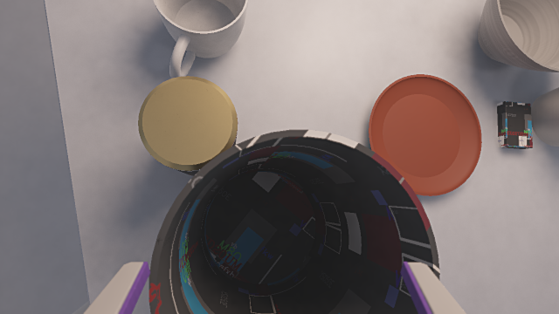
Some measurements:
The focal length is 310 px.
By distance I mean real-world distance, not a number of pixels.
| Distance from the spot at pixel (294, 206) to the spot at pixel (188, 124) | 16.3 cm |
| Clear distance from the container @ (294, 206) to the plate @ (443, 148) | 8.6 cm |
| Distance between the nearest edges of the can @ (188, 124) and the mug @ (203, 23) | 2.3 cm |
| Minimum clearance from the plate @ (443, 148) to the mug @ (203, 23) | 17.2 cm |
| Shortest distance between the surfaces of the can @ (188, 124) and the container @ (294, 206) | 0.9 cm |
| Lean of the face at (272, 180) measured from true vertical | 90° |
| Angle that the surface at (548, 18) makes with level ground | 57° |
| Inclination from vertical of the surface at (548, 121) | 6° |
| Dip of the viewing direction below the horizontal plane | 79° |
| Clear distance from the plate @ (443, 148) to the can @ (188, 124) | 15.3 cm |
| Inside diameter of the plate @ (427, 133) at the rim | 14.3 cm |
